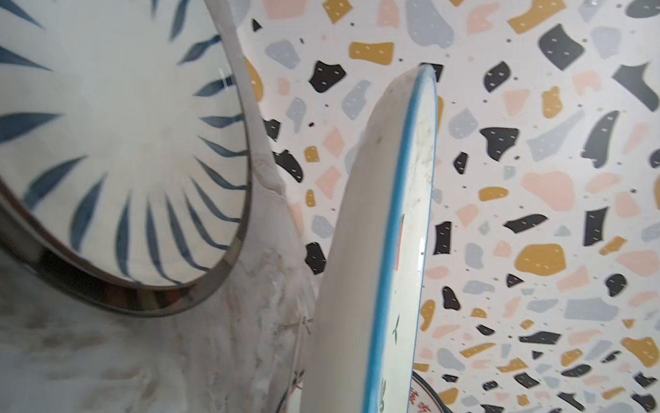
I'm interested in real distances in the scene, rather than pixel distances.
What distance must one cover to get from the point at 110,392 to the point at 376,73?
1.264ft

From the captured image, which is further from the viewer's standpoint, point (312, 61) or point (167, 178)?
point (312, 61)

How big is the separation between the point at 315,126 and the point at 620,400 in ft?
2.229

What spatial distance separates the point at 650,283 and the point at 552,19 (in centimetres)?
36.7

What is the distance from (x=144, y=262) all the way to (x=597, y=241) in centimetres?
54.4

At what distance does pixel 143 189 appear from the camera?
0.610 feet

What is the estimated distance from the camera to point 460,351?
589 mm

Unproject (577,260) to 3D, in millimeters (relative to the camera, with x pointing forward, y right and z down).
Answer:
(485, 344, 73)

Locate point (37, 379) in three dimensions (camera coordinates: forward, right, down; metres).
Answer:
(0.134, -0.129, 0.071)

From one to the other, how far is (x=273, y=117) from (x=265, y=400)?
0.321 meters

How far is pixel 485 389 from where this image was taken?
0.621 m

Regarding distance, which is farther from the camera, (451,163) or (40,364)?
(451,163)

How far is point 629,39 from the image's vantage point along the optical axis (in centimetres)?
37.5

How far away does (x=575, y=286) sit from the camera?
503mm

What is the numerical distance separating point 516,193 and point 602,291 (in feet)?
0.672

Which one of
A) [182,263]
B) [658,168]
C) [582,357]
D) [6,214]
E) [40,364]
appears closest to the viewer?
[6,214]

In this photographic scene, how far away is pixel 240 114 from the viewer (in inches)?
11.36

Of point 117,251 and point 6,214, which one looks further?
point 117,251

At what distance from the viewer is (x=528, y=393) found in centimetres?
60.7

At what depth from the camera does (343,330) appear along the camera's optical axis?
58mm

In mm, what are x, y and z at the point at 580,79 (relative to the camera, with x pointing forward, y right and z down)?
(395, 266, -123)

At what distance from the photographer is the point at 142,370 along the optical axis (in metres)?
0.186

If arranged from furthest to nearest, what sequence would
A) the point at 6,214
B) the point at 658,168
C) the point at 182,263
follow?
the point at 658,168 > the point at 182,263 > the point at 6,214
